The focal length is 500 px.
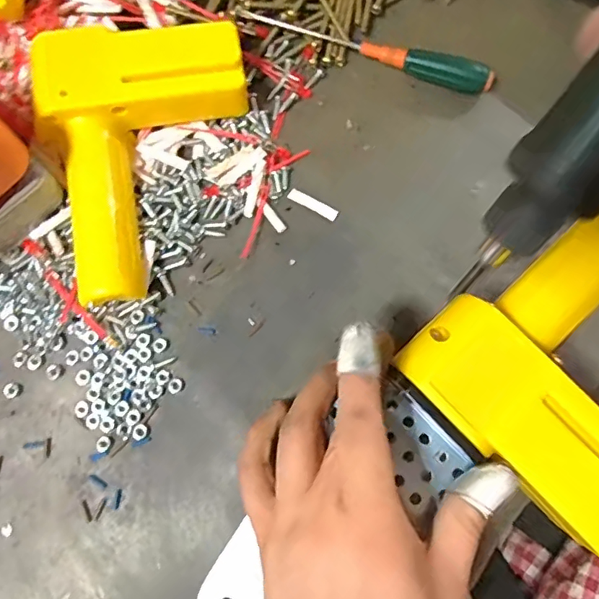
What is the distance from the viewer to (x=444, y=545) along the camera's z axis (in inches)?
7.68

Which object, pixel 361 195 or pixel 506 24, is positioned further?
pixel 506 24

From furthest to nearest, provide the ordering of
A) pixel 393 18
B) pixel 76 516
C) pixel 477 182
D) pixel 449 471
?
pixel 393 18 > pixel 477 182 > pixel 76 516 > pixel 449 471

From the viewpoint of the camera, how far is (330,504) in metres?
0.18

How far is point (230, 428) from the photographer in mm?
250

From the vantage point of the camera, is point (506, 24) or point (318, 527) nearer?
point (318, 527)

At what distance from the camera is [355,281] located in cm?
26.7

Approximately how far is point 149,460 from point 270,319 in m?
0.09

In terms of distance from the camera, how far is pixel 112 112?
0.859 ft

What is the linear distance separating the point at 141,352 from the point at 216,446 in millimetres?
62

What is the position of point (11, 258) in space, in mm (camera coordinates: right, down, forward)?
(-155, -22, 268)

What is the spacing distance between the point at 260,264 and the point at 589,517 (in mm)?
186

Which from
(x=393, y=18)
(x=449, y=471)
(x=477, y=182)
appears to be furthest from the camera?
(x=393, y=18)

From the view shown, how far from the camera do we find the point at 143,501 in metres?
0.24

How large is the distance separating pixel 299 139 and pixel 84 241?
130mm

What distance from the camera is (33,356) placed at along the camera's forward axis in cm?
26.0

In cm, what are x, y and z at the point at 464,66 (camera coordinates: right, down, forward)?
(9.2, -13.1, 28.0)

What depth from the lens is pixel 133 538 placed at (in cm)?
24.0

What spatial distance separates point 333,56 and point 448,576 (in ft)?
0.90

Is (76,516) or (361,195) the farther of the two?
(361,195)

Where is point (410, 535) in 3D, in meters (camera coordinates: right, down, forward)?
(0.040, 0.085, 0.180)

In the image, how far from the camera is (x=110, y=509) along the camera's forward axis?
243 mm

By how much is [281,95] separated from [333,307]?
0.13 metres
